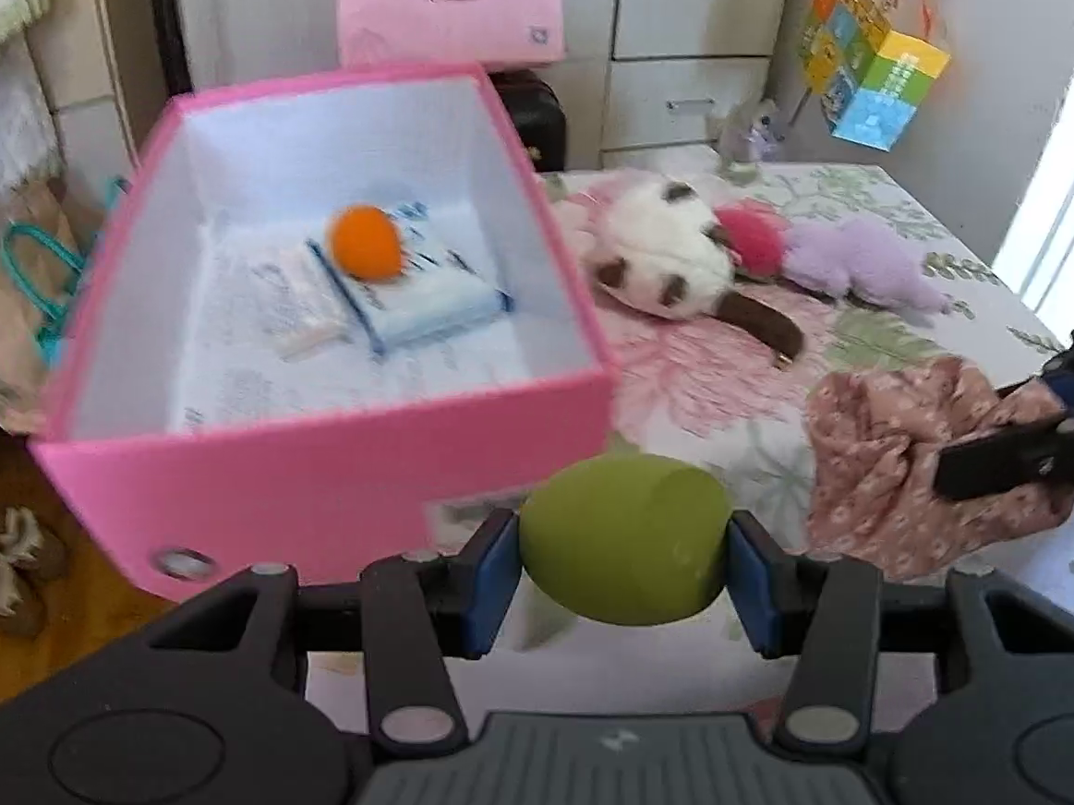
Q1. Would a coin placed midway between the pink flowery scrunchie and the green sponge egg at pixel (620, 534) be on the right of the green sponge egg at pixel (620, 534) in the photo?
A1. yes

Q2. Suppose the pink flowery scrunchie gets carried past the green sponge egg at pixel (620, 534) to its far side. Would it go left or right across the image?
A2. left

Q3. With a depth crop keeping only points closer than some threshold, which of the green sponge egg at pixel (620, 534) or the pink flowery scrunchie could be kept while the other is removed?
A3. the green sponge egg

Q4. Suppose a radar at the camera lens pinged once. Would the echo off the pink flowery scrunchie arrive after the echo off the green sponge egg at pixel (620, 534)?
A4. yes

